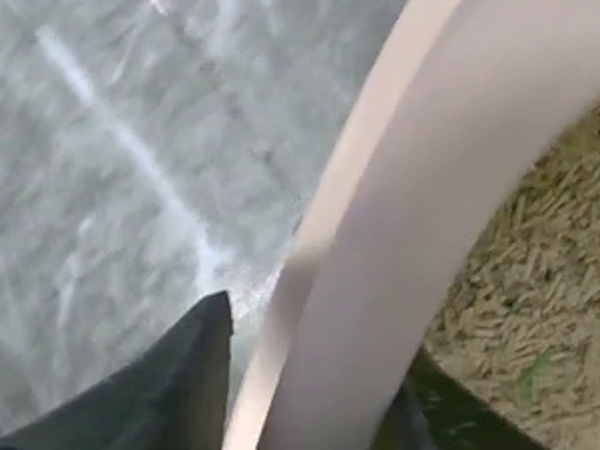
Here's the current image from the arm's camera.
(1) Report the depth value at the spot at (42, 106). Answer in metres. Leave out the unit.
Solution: 0.271
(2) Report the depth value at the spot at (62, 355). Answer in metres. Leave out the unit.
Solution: 0.280
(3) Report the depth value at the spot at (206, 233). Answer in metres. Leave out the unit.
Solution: 0.257
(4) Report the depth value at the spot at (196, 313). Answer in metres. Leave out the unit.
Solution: 0.136
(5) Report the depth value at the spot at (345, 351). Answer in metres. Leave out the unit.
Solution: 0.098
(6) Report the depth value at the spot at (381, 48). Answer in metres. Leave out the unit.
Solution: 0.232
